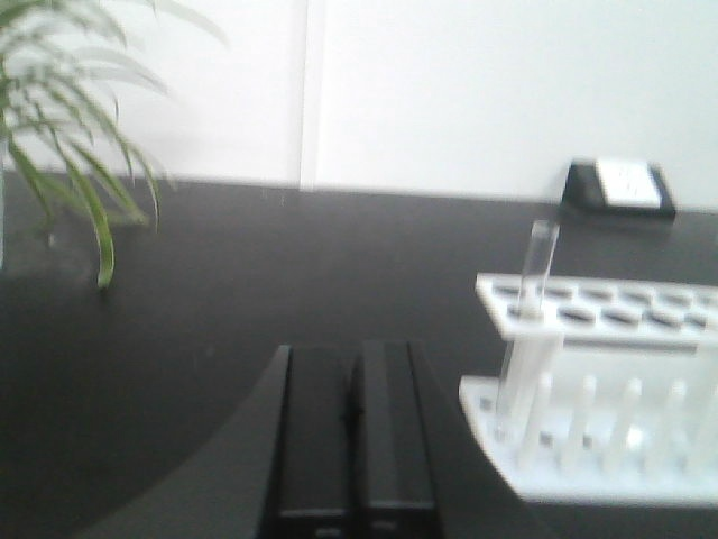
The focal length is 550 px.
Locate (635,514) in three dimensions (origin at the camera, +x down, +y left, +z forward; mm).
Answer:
(158, -170, 329)

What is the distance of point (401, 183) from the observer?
0.910m

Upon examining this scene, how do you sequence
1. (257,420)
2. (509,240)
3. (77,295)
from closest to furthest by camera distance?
1. (257,420)
2. (77,295)
3. (509,240)

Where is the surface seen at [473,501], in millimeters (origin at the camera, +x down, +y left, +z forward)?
(32, -16, 70)

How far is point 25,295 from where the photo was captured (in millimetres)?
499

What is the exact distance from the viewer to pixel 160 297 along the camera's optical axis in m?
0.518

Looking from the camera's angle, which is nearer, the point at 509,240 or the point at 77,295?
the point at 77,295

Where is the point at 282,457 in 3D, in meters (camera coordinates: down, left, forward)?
(0.031, 0.010, 0.082)

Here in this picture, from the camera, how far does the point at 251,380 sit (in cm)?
41.3

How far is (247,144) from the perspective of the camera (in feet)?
2.849

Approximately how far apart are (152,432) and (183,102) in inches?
23.64

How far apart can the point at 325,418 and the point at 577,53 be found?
2.934ft

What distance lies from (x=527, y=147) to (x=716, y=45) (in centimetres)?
31.5

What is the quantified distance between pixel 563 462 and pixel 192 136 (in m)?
0.700

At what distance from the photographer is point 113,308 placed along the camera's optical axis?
1.617ft

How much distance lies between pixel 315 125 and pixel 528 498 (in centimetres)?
64.6

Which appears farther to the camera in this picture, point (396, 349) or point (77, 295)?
point (77, 295)

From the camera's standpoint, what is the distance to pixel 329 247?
66.6cm

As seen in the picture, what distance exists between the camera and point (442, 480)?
75 millimetres

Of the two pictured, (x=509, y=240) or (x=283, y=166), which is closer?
(x=509, y=240)

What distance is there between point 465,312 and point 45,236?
1.527 ft

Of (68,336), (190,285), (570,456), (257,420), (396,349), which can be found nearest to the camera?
(257,420)

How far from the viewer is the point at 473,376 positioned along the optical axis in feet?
1.452
